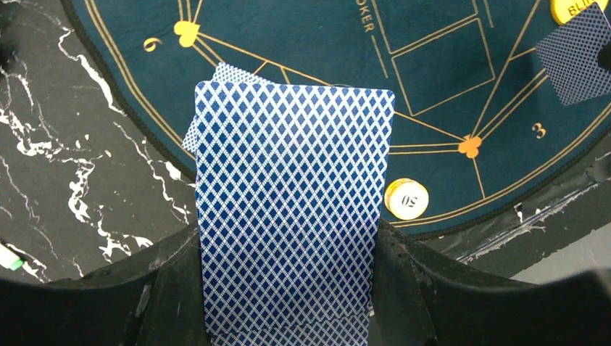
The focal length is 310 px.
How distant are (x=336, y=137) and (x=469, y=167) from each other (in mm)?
277

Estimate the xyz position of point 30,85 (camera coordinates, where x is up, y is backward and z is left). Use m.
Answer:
(0.080, -0.278, 0.252)

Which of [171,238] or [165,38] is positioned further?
[165,38]

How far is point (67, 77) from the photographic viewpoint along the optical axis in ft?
0.916

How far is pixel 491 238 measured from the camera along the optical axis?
35.8cm

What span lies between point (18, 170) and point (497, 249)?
512 mm

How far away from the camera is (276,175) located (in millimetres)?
100

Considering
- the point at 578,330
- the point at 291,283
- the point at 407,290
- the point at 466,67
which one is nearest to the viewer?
the point at 578,330

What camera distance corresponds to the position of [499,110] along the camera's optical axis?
0.315m

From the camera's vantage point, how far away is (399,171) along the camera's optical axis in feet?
1.057

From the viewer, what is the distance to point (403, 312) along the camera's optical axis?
90 mm

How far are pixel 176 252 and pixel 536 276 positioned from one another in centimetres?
43.5

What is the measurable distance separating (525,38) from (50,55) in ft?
1.439

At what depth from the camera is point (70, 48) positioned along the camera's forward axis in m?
0.274

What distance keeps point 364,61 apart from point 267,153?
22.8 cm

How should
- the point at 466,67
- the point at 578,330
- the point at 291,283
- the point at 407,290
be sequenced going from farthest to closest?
1. the point at 466,67
2. the point at 291,283
3. the point at 407,290
4. the point at 578,330

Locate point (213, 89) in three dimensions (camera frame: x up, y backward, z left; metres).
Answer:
(0.024, -0.089, 0.026)

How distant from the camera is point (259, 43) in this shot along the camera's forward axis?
0.281 metres

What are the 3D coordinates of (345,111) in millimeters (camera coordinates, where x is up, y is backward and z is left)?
(19, -100, -13)

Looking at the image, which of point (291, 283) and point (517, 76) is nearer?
point (291, 283)

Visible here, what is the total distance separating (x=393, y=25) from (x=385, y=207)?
17.6 cm

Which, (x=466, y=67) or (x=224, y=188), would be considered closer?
(x=224, y=188)

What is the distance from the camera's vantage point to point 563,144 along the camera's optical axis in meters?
0.331
